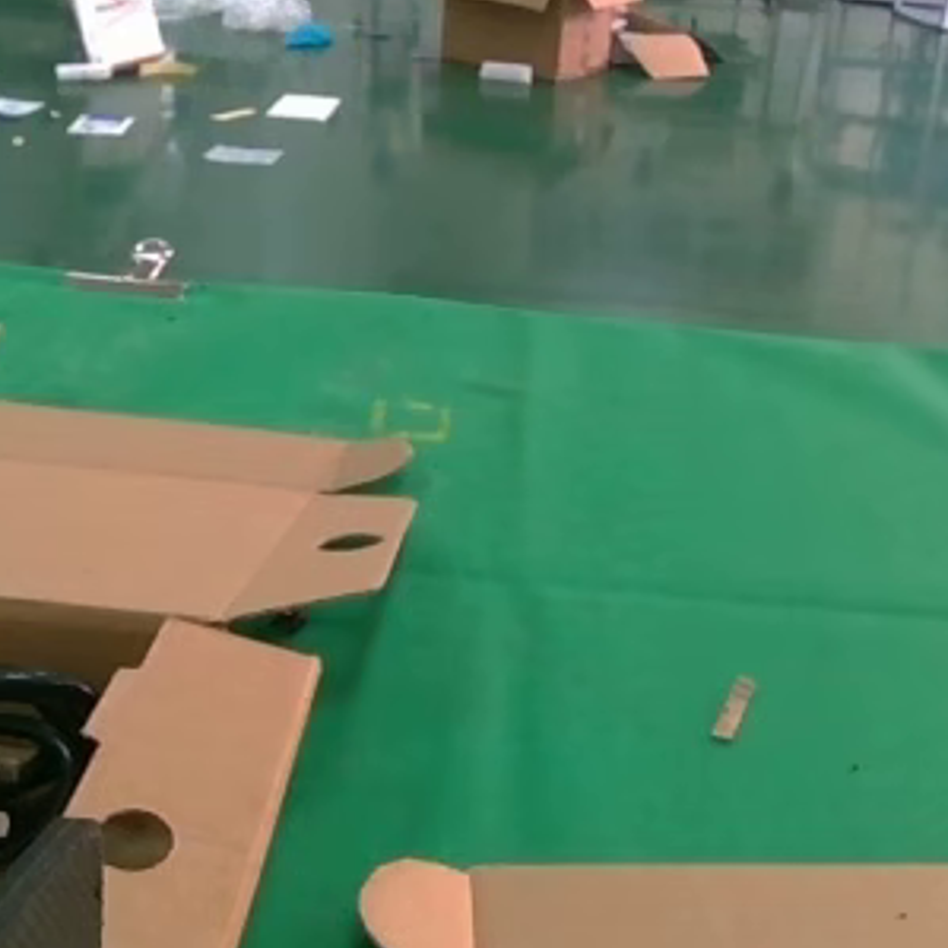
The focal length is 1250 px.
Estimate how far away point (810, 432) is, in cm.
63.1
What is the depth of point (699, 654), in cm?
47.3
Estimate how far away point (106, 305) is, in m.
0.730
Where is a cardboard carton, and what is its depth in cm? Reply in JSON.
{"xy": [531, 14], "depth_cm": 403.5}
